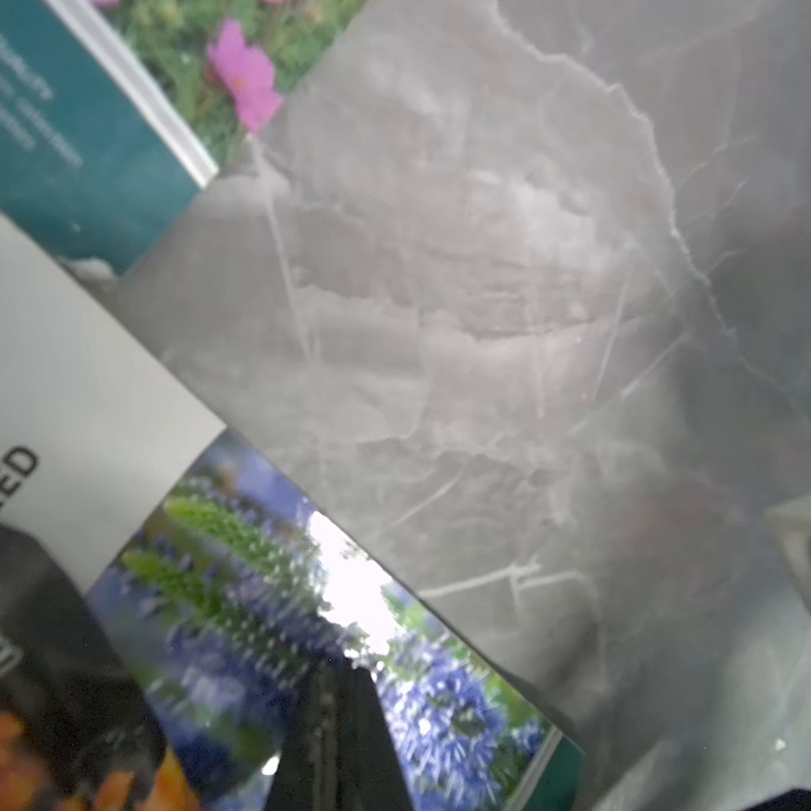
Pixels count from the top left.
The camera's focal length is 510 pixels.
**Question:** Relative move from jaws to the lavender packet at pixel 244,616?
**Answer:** Left 17 millimeters, up 23 millimeters, back 4 millimeters.

